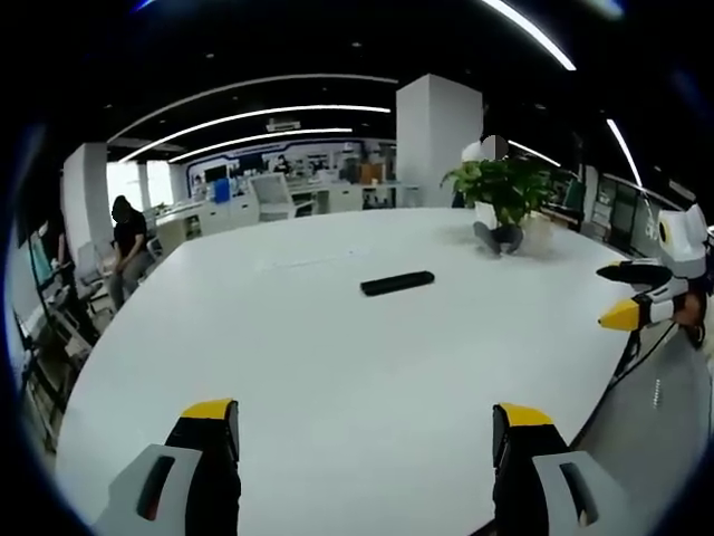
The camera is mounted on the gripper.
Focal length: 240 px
### Along the viewing direction, how far away is the potted green plant near [499, 189]?
[A] 344 millimeters
[B] 602 millimeters
B

### I want to know how far the large white table near [335, 367] is from the camera.
[A] 554 millimeters
[B] 275 millimeters
B

### Check whether the distance from the camera to the black remote control near [397, 284] is below 800 millimeters.
[A] Yes
[B] No
A

### What distance is there between pixel [527, 184] and the large white table near [335, 367]?
[A] 728 millimeters
[B] 1074 millimeters
A

### Identify the one closer to the camera: pixel [235, 302] or pixel [528, 193].
[A] pixel [528, 193]
[B] pixel [235, 302]
B

